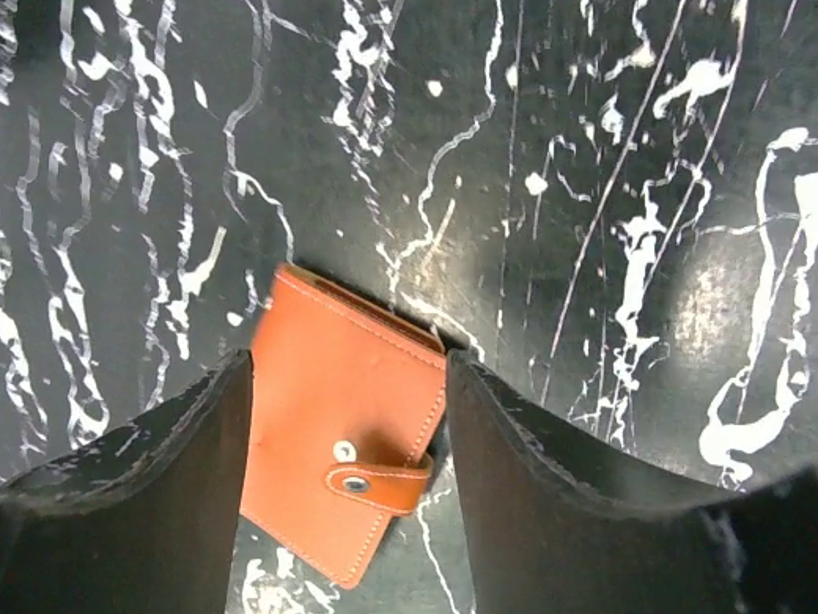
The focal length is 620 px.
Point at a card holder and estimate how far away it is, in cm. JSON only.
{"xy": [346, 411], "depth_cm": 23.0}
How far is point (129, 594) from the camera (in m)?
0.068
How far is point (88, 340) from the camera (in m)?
0.307
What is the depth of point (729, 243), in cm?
18.3
